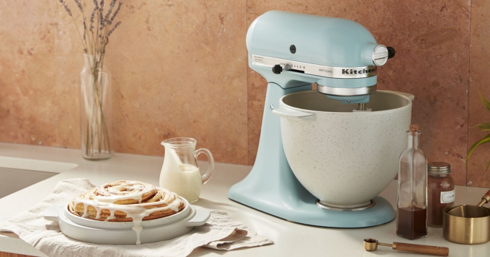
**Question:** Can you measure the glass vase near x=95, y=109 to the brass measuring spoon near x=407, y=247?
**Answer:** 811 mm

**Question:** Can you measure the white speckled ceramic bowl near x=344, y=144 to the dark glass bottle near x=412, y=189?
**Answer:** 132 mm

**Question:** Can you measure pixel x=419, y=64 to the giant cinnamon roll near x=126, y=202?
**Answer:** 629 mm

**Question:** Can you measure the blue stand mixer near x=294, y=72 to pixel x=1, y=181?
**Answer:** 790 mm

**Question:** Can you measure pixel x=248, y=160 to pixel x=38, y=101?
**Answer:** 518 mm

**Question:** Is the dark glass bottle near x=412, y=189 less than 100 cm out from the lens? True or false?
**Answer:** false

